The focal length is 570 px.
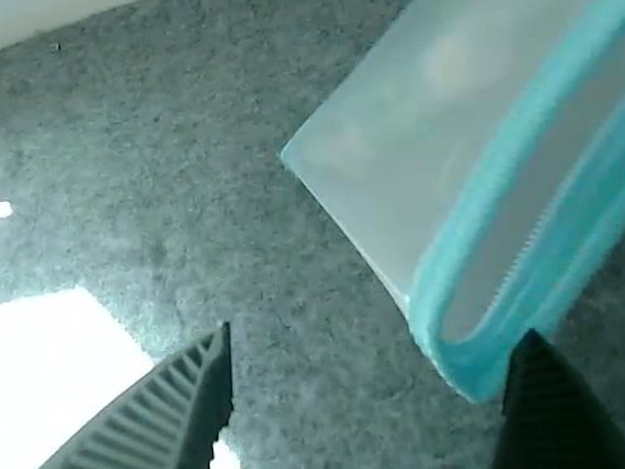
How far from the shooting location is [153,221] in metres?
0.320

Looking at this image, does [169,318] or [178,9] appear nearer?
[169,318]

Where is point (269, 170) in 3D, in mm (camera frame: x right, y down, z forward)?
(-23, -35, 315)

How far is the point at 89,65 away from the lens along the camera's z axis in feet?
1.281

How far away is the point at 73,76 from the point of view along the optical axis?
0.390m

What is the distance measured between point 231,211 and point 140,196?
61 millimetres

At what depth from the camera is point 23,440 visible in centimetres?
28.0

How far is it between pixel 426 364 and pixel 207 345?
0.503 ft

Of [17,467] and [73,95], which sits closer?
[17,467]

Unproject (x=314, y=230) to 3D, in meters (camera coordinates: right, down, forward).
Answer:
(0.001, -0.002, 0.292)

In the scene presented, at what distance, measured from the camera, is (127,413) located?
0.095 m

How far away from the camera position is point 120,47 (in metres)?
0.391

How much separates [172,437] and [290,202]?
21.9cm

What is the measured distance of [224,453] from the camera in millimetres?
251

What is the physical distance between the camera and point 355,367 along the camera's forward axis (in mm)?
255

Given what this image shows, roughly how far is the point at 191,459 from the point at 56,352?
0.783 feet

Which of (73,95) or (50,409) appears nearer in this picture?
(50,409)
